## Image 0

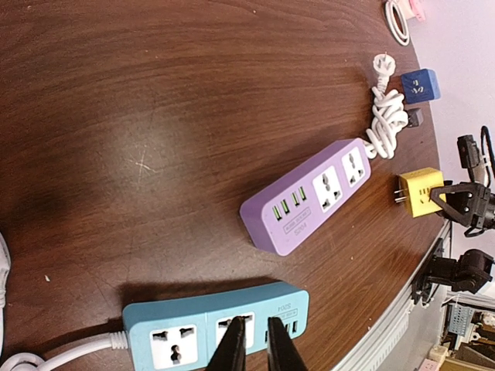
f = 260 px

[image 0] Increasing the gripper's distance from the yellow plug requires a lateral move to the left.
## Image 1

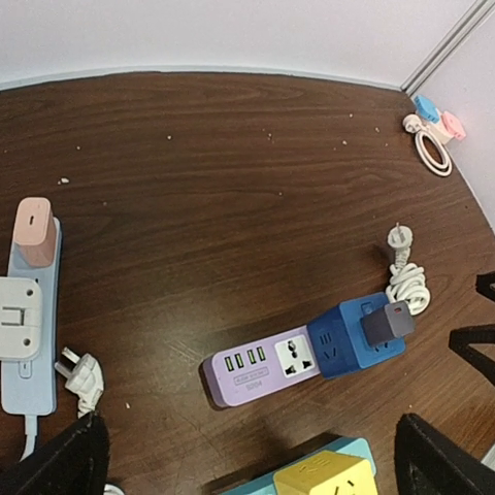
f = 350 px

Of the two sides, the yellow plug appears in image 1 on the right.
